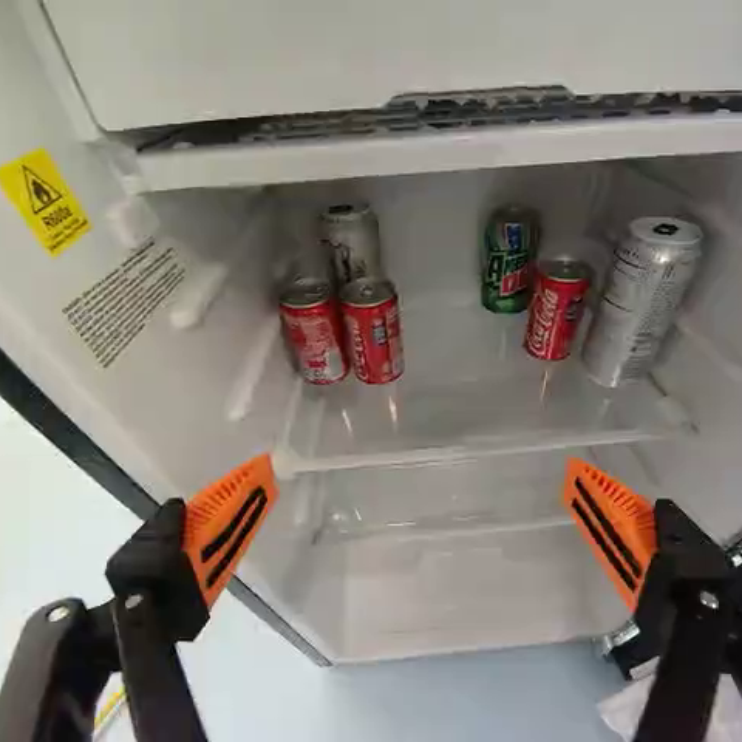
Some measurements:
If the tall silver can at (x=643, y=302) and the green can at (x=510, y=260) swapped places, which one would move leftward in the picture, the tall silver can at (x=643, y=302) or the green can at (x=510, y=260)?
the tall silver can
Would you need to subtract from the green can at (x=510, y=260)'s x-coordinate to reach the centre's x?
yes
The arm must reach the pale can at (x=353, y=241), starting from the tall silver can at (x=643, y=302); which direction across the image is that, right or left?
left
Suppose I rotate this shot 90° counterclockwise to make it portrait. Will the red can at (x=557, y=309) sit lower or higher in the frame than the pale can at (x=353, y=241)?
higher
